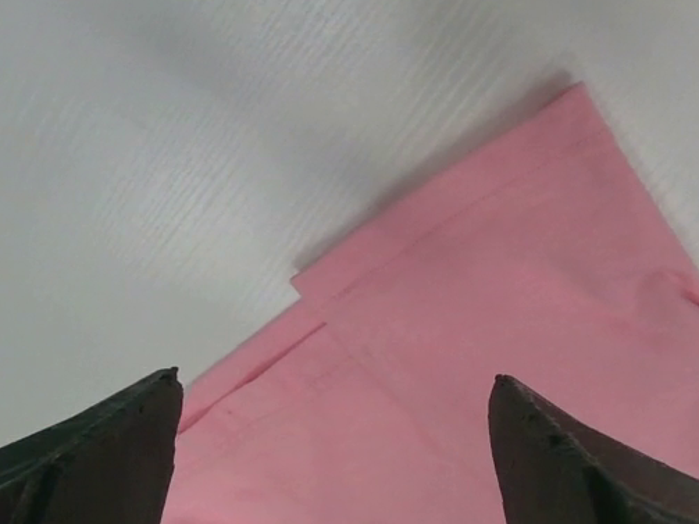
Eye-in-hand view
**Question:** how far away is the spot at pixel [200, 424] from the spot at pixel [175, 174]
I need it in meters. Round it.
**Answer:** 0.12

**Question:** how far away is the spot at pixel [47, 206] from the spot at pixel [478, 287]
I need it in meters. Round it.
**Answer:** 0.17

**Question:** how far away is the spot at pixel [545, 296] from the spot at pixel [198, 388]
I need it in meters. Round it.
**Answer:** 0.15

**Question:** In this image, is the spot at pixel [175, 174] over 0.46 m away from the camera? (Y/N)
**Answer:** N.

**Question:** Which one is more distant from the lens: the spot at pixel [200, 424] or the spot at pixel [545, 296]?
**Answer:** spot at pixel [200, 424]

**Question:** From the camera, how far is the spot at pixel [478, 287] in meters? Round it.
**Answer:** 0.23

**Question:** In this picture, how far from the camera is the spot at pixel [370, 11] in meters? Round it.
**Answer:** 0.20

